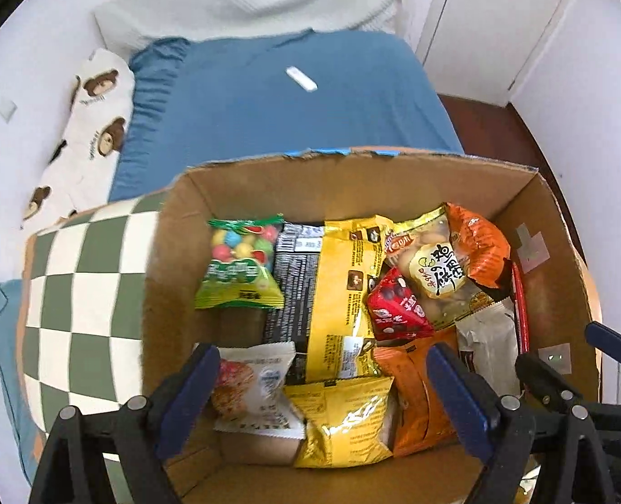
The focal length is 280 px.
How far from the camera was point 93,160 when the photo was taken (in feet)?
2.19

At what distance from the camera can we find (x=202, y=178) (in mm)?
202

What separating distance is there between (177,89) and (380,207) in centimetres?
96.3

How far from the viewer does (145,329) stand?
14.5 centimetres

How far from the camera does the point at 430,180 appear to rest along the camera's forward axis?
21.5 centimetres

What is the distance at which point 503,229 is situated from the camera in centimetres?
25.2

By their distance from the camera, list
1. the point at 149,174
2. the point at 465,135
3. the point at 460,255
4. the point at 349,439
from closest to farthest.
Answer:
the point at 349,439
the point at 460,255
the point at 149,174
the point at 465,135

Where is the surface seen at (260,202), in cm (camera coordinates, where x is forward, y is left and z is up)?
(23.6, 4.3, 4.3)

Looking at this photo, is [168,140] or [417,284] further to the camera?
[168,140]

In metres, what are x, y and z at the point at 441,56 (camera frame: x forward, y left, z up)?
(1.168, -0.726, 1.128)

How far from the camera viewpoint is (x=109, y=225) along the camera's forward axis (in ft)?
0.90

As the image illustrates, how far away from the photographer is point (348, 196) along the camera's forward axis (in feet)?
0.77

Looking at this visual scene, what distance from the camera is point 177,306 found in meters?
0.18

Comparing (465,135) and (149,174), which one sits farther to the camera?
(465,135)

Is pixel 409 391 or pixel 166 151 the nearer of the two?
pixel 409 391

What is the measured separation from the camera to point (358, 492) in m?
0.13

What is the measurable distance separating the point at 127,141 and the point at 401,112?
35.49 inches

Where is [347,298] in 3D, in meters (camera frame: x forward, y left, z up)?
(0.211, -0.028, -0.035)

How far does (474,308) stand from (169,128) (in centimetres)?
91.8

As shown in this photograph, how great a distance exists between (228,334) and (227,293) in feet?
0.16

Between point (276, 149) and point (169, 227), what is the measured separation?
1.972ft

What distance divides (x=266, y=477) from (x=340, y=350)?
121 millimetres

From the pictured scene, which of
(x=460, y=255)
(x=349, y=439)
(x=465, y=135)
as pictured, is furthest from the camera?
(x=465, y=135)
